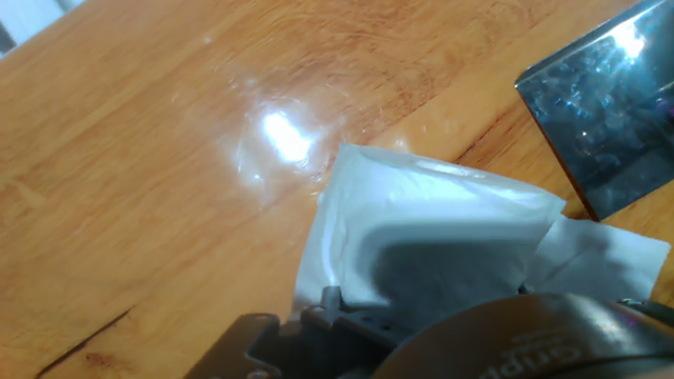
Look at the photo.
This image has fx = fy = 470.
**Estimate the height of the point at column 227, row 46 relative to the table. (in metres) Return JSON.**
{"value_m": 0.000}

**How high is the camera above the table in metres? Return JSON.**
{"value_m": 0.286}

